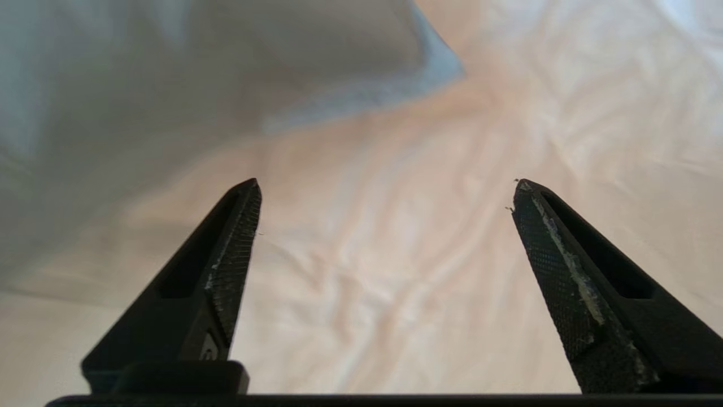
The vector from the point at column 431, row 53 to the wrinkled white sheet at column 395, row 271 has a length of 16.3 centimetres.
The front-to-back separation from the point at column 121, row 279 back to the point at column 431, row 53 is 4.4 centimetres.
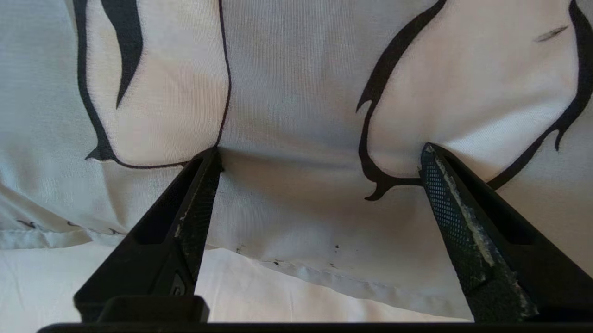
The vector from the fabric at column 296, row 92 to the point at column 356, row 83 has a length of 2.2 centimetres.
